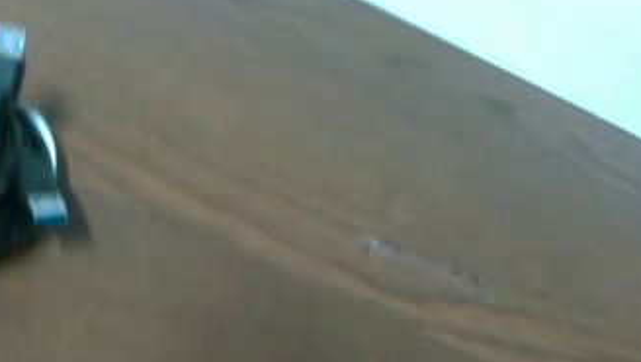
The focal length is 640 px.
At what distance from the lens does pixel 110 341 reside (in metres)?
0.239

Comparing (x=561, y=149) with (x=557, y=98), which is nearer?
(x=561, y=149)

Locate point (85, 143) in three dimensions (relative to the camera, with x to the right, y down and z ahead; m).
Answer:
(-0.114, -0.018, 0.313)

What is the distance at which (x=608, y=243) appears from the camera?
1.392 feet

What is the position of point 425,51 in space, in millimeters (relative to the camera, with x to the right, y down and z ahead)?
(91, -110, 548)

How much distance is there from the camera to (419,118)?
45.5 centimetres

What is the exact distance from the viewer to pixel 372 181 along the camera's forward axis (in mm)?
377

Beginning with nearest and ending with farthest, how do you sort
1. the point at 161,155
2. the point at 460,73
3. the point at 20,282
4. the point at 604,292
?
the point at 20,282 → the point at 161,155 → the point at 604,292 → the point at 460,73

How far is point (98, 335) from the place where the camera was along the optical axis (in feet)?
0.786

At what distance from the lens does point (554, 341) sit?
0.330 m

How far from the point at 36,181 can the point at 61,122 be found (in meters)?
0.068

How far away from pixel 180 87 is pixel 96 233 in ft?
0.421

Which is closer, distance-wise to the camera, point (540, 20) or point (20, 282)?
point (20, 282)

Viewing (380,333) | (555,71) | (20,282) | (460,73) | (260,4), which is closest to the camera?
(20,282)

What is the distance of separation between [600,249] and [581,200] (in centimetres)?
5.1

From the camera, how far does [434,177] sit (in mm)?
407

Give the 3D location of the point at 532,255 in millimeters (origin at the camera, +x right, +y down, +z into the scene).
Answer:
(130, 46, 381)

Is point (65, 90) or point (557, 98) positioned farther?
point (557, 98)

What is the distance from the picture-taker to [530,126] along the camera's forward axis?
0.515 metres

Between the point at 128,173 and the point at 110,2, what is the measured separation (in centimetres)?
16.0

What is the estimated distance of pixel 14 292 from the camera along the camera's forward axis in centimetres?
24.1

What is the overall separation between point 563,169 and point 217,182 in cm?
28.5

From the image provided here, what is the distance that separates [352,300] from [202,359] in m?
0.082
